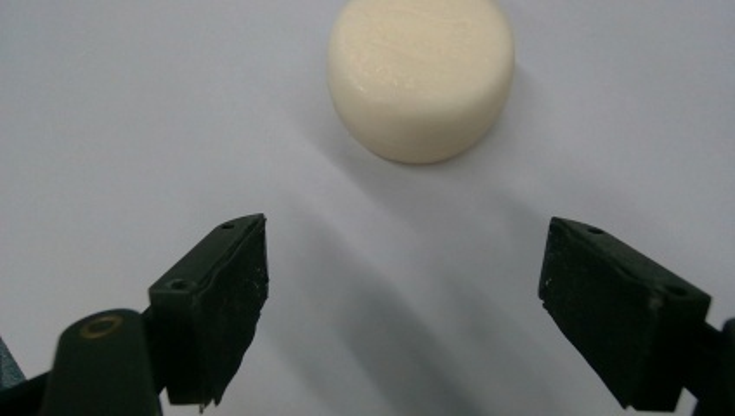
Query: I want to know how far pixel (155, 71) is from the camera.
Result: I'd estimate 16.7 centimeters.
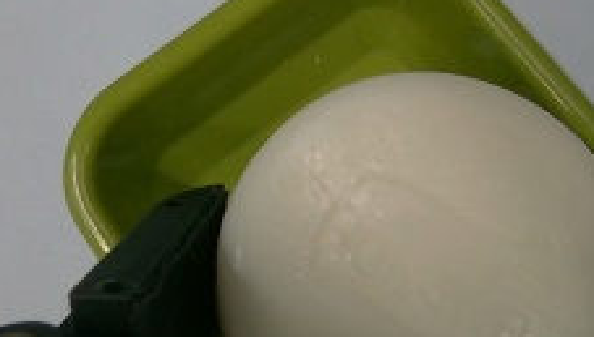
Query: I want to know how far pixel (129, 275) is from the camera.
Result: I'd estimate 6.9 centimeters.
